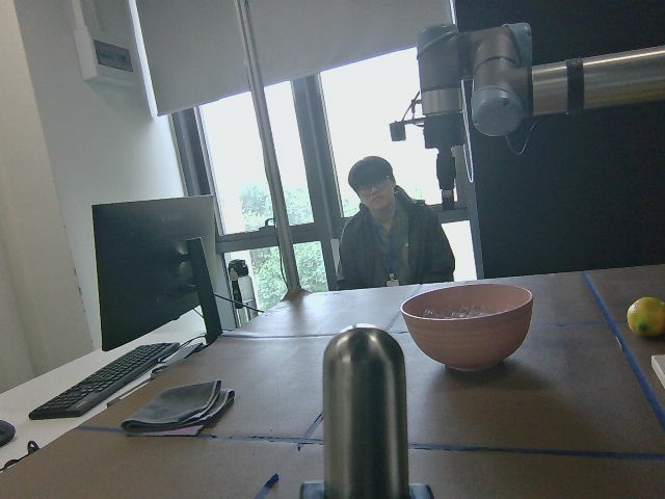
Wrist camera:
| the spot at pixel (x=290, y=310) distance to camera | 51 inches |
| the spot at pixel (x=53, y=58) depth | 79 inches |
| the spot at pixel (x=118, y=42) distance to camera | 90 inches |
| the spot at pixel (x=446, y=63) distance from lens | 31 inches |
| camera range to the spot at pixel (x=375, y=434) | 5 inches |
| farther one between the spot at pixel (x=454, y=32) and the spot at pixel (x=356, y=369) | The spot at pixel (x=454, y=32) |
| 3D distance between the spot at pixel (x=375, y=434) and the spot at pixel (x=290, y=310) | 47 inches |
